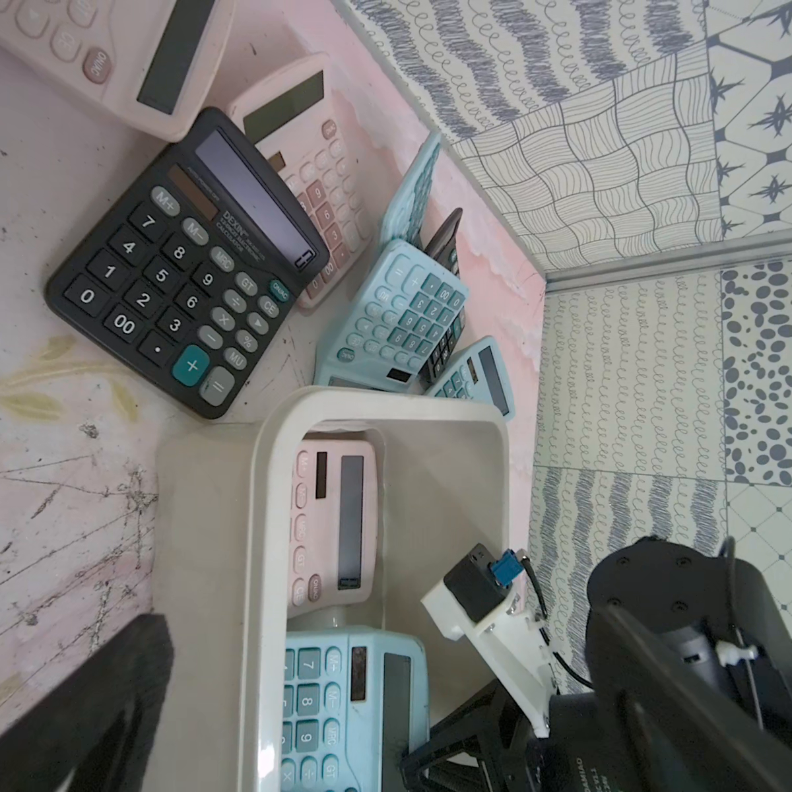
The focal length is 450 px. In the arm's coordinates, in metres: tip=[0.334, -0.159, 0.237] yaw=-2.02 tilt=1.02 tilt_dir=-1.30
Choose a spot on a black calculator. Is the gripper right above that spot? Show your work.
Black calculator: at (178, 284)
Where the gripper would land: (54, 527)
Gap right in the picture ≈ 0.046 m
Gap up in the picture ≈ 0.130 m
Picture right, in the arm's axes = (cos(yaw), sin(yaw)) = (cos(-2.02), sin(-2.02)) = (-0.434, -0.901)
Picture up, in the arm's axes = (-sin(yaw), cos(yaw)) = (0.901, -0.434)
Move = gap right × picture right + gap up × picture up = 0.046 × (-0.434, -0.901) + 0.130 × (0.901, -0.434) = (0.097, -0.098) m
New position = tip + move = (0.334, -0.159) + (0.097, -0.098) = (0.431, -0.257) m
Distance to move = √(0.097² + (-0.098)²) = 0.138 m
Lined up (within 0.02 m)? 0.138 ≥ 0.02, so no
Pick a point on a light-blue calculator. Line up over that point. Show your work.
Light-blue calculator: at (376, 348)
Where the gripper would land: (54, 527)
Gap right in the picture ≈ 0.213 m
Gap up in the picture ≈ 0.118 m
Picture right, in the arm's axes = (cos(yaw), sin(yaw)) = (cos(-2.02), sin(-2.02)) = (-0.434, -0.901)
Picture up, in the arm's axes = (-sin(yaw), cos(yaw)) = (0.901, -0.434)
Move = gap right × picture right + gap up × picture up = 0.213 × (-0.434, -0.901) + 0.118 × (0.901, -0.434) = (0.014, -0.243) m
New position = tip + move = (0.334, -0.159) + (0.014, -0.243) = (0.348, -0.402) m
Distance to move = √(0.014² + (-0.243)²) = 0.243 m
Lined up before the move (within 0.02 m)? 0.243 ≥ 0.02, so no
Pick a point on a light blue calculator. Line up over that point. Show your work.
Light blue calculator: at (354, 691)
Where the gripper would land: (54, 527)
Gap right in the picture ≈ 0.161 m
Gap up in the picture ≈ -0.115 m
Picture right, in the arm's axes = (cos(yaw), sin(yaw)) = (cos(-2.02), sin(-2.02)) = (-0.434, -0.901)
Picture up, in the arm's axes = (-sin(yaw), cos(yaw)) = (0.901, -0.434)
Move = gap right × picture right + gap up × picture up = 0.161 × (-0.434, -0.901) + (-0.115) × (0.901, -0.434) = (-0.173, -0.095) m
New position = tip + move = (0.334, -0.159) + (-0.173, -0.095) = (0.161, -0.254) m
Distance to move = √((-0.173)² + (-0.095)²) = 0.197 m
Lined up before the move (within 0.02 m)? 0.197 ≥ 0.02, so no
